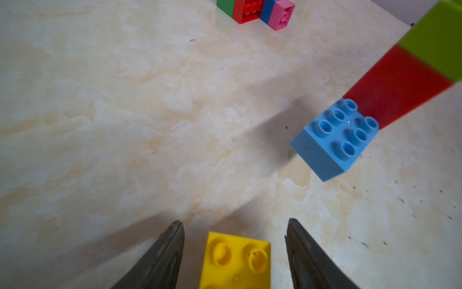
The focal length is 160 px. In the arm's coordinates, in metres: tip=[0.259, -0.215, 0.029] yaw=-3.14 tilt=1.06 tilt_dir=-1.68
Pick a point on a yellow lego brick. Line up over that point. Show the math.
Yellow lego brick: pixel (236, 260)
Going straight down, the gripper lands at: (227, 233)
Gap right in the picture: about -0.002 m
Gap up in the picture: about -0.013 m
Picture right, in the arm's axes = (cos(yaw), sin(yaw)) = (cos(-3.14), sin(-3.14)) = (-1.000, -0.002)
Picture up, in the arm's axes = (-sin(yaw), cos(yaw)) = (0.002, -1.000)
Move = gap right * picture right + gap up * picture up = -0.002 * (-1.000, -0.002) + (-0.013) * (0.002, -1.000) = (0.002, 0.013) m
Target = tip + move = (0.259, -0.215) + (0.002, 0.013) = (0.261, -0.202) m
Length of the move = sqrt(0.002^2 + 0.013^2) = 0.013 m
Lined up to begin with (within 0.02 m)? 0.013 < 0.02, so yes
